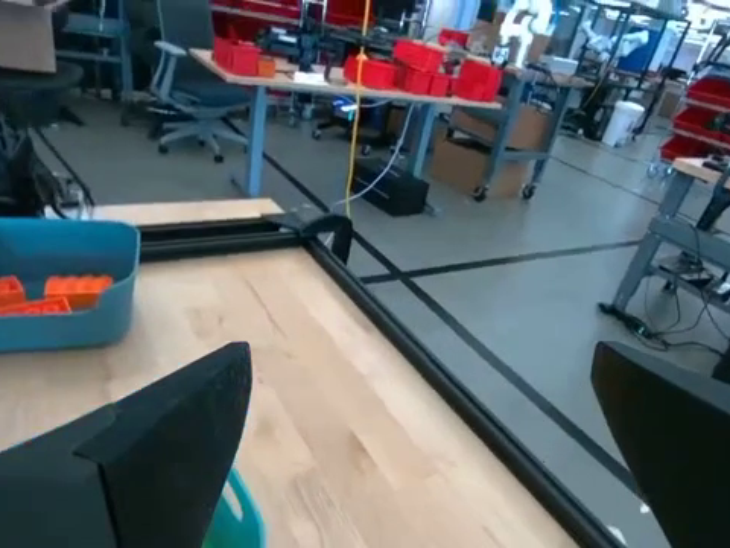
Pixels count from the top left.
Query: Between the surface at [476, 442] and the surface at [415, 78], what's closest to the camera?
Result: the surface at [476, 442]
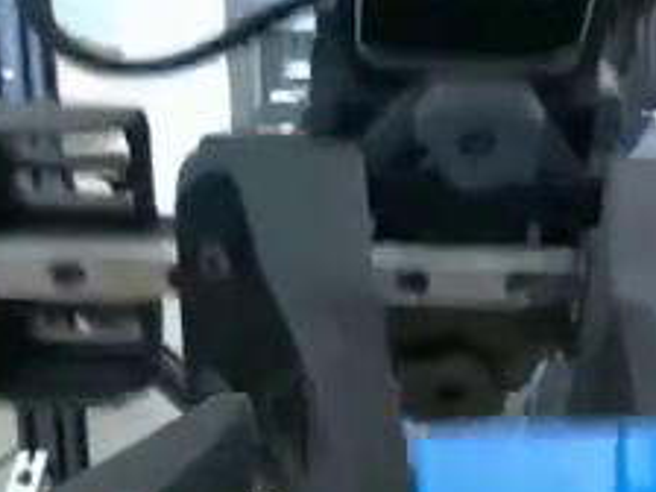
Query: Between the surface at [405, 396] and the surface at [654, 308], what's closest to the camera?
Result: the surface at [654, 308]
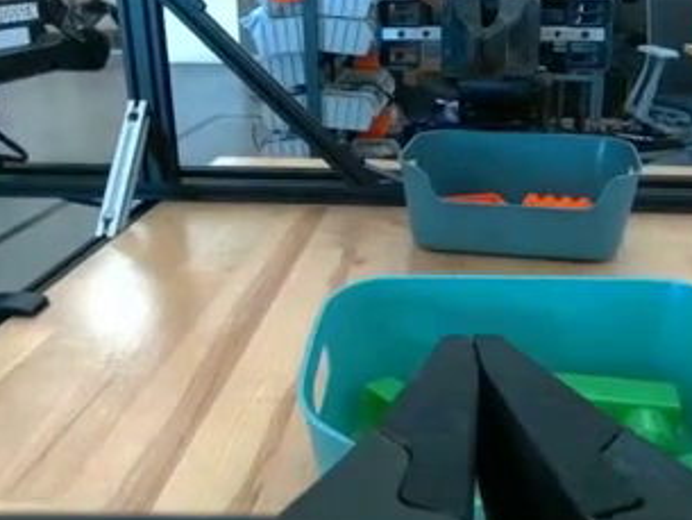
Query: Between the surface at [423, 375] and the surface at [144, 384], what's closest to the camera?
Result: the surface at [423, 375]
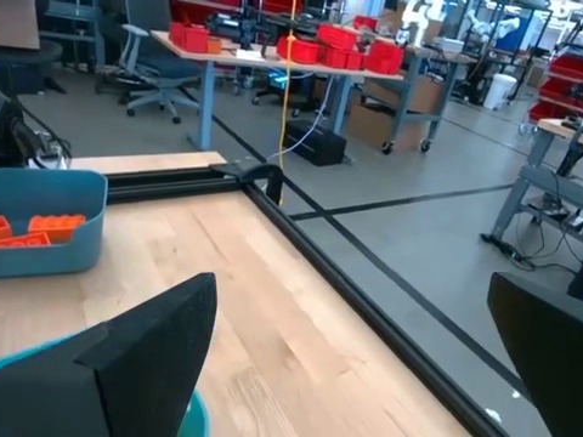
Query: Between the surface at [115, 368] and the surface at [385, 124], what's closest to the camera?
Result: the surface at [115, 368]
